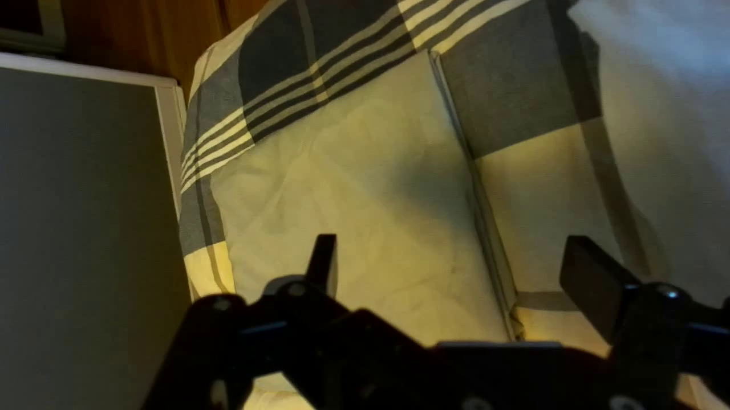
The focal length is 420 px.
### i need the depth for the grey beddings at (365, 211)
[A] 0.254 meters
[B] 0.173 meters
A

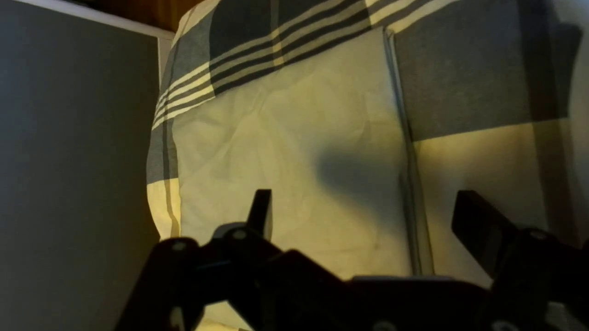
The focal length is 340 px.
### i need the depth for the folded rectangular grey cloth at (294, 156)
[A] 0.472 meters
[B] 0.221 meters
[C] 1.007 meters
B

